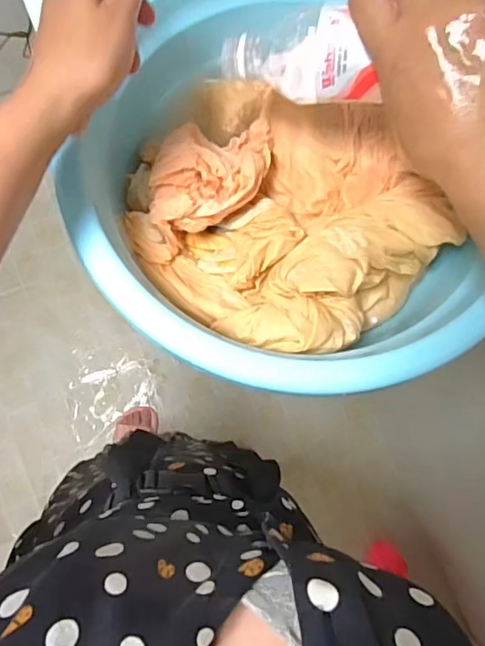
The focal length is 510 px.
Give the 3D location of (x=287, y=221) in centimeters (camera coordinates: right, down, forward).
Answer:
(3.8, -8.7, 44.4)

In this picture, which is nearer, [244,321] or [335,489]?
[244,321]

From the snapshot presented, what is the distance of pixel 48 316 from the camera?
50.09 inches

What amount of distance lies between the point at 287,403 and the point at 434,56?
1.073m

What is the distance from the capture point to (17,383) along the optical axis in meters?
1.245

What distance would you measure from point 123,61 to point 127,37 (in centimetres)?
1.3

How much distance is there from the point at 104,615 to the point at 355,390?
0.232 meters

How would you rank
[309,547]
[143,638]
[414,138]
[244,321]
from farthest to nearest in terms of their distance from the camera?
1. [244,321]
2. [414,138]
3. [309,547]
4. [143,638]

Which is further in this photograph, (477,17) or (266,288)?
(266,288)

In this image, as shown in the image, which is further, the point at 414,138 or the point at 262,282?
the point at 262,282

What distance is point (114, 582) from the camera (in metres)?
0.202

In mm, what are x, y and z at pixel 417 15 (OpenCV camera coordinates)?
(96, -168, 288)

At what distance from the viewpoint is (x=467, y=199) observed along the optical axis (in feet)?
0.940

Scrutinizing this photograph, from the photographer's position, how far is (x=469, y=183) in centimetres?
28.3

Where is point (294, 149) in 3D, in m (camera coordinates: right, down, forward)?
(0.045, -0.155, 0.461)

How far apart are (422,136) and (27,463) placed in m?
1.234

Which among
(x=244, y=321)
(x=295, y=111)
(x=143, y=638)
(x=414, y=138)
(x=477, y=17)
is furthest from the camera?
(x=295, y=111)

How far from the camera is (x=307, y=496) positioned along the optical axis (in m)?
1.314

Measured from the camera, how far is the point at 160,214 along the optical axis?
434mm

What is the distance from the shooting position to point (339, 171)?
456 millimetres

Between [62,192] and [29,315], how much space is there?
978 millimetres

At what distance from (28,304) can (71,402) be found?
26.9cm

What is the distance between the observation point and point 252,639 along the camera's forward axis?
22.1 centimetres
